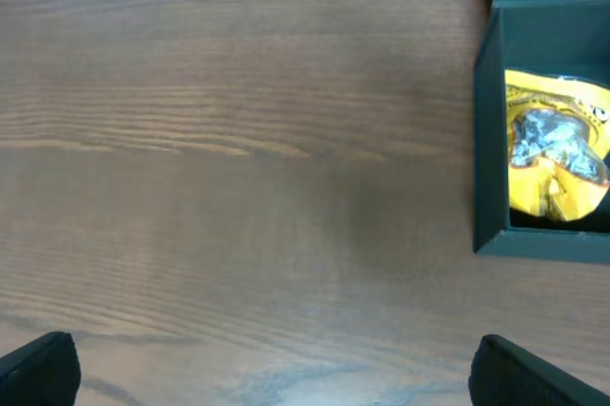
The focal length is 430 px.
Relative to the gripper, the yellow candy bag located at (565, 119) is on the right.
Relative to the gripper, the box located at (582, 19) is on the right.
The up/down offset of the box located at (582, 19) from the tool axis, in the gripper's own frame, is 5.7 cm up.
